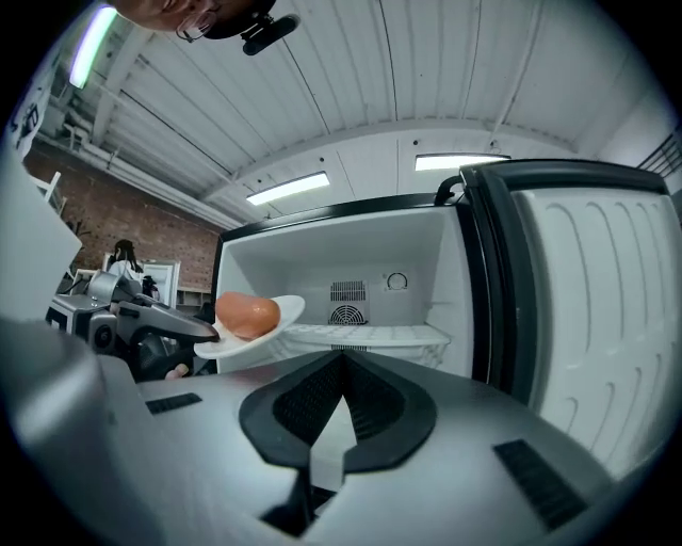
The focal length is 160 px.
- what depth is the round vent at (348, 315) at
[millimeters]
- Roughly 370 mm.
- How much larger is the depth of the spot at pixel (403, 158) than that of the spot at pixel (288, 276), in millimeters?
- Roughly 1369 mm.
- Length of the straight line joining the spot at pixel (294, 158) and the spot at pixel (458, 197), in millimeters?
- Roughly 1970 mm.
